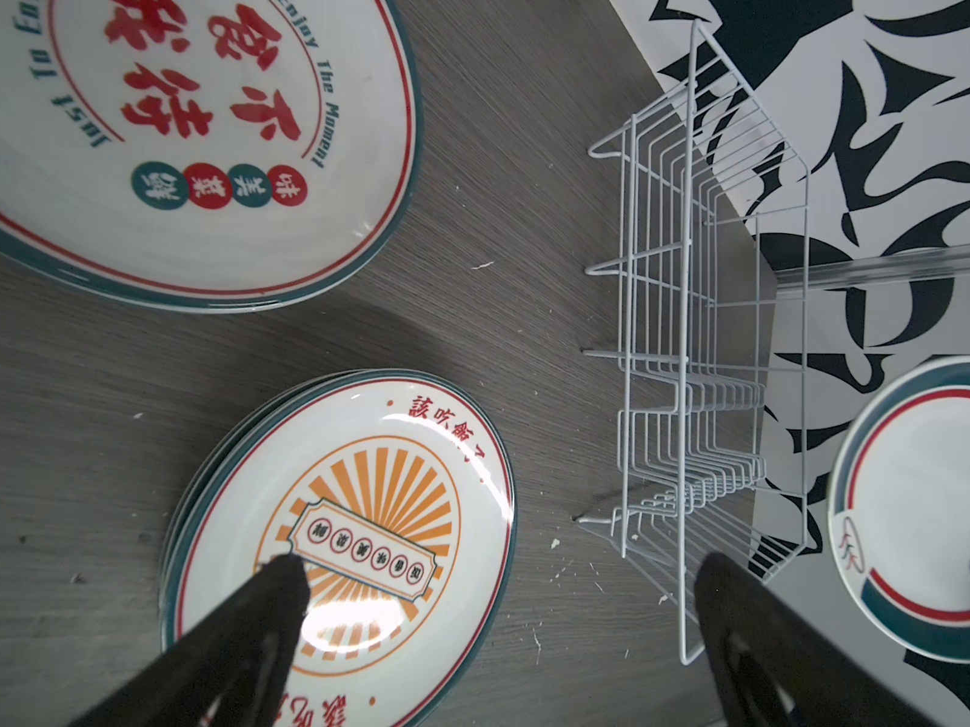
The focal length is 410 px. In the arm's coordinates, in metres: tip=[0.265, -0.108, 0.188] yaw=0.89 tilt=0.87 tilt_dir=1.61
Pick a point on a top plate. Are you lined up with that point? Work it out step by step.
Top plate: at (948, 468)
Where the gripper would land if it went straight down: (309, 475)
Error right in the image ~ 0.343 m
Error up in the image ~ -0.013 m
Image right, in the arm's axes = (cos(yaw), sin(yaw)) = (cos(0.89), sin(0.89)) = (0.629, 0.777)
Image up, in the arm's axes = (-sin(yaw), cos(yaw)) = (-0.777, 0.629)
Move = error right * image right + error up * image up = 0.343 * (0.629, 0.777) + (-0.013) * (-0.777, 0.629) = (0.226, 0.258) m
Goal = tip + move = (0.265, -0.108) + (0.226, 0.258) = (0.491, 0.150) m
Length of the move = sqrt(0.226**2 + 0.258**2) = 0.343 m
Lined up (within 0.02 m)? 0.343 >= 0.02, so no
